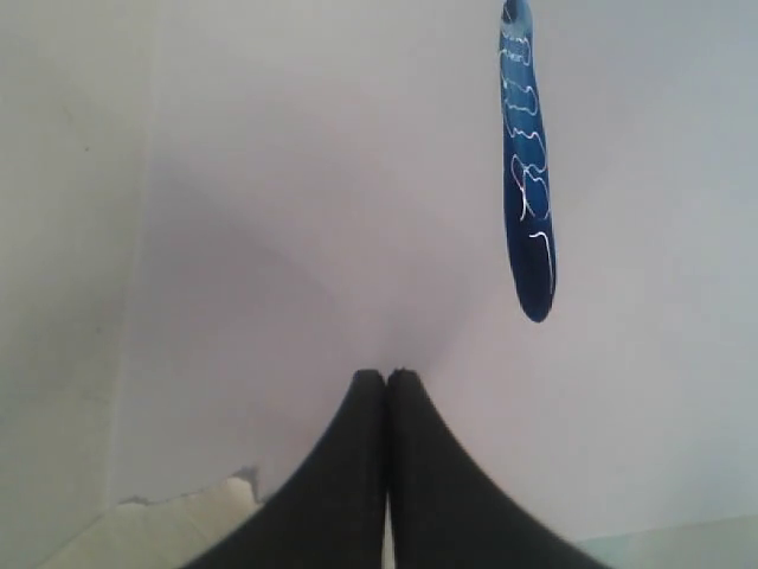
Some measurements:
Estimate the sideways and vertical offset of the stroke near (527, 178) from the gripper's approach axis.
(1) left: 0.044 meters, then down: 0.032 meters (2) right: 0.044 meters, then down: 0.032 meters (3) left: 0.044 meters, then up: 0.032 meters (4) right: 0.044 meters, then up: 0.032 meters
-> 4
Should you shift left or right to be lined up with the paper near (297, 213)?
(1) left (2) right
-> 1
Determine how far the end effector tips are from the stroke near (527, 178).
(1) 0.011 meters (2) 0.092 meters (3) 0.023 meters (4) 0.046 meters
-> 2
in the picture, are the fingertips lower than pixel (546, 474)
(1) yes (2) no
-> 2
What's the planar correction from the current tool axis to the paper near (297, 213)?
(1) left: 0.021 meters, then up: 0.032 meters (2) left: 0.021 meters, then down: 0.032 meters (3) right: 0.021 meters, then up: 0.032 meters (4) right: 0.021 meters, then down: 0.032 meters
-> 1
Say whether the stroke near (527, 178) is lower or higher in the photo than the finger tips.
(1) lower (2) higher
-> 2
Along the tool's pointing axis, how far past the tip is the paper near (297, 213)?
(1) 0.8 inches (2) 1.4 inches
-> 2
